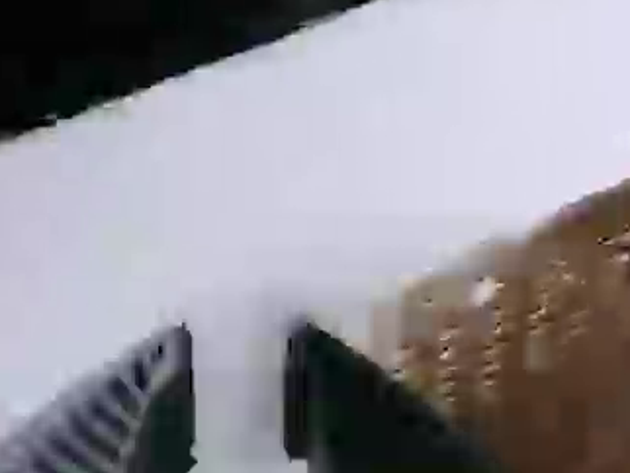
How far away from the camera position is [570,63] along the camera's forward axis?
0.430 metres

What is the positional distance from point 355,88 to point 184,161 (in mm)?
93

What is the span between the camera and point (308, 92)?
447 millimetres

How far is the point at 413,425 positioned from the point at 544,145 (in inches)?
12.59

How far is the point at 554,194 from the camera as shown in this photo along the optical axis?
0.400 meters

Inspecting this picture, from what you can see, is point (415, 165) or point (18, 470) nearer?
point (18, 470)

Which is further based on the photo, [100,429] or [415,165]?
[415,165]

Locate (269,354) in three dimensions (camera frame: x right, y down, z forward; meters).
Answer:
(-0.020, 0.051, 0.387)

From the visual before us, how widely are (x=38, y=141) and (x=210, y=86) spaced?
0.319 ft

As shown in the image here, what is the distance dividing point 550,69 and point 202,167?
0.574ft

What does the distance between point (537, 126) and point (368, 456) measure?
1.098 feet

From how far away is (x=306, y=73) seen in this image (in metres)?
0.453

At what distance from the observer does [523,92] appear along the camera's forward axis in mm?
426

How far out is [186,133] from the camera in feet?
1.471

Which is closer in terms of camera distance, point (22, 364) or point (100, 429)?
point (100, 429)

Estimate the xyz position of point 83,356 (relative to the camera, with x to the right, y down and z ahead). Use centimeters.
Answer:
(-10.6, 5.5, 40.1)

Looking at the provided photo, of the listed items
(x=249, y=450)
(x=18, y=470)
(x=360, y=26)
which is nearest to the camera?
(x=18, y=470)

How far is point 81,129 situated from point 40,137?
0.023 m

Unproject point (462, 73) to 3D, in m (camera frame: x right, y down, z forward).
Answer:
(0.073, -0.080, 0.437)

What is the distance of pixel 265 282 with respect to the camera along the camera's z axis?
1.324ft

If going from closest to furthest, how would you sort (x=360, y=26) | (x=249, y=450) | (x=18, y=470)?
(x=18, y=470)
(x=249, y=450)
(x=360, y=26)

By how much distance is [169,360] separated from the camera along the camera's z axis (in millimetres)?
124

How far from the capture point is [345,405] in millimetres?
116
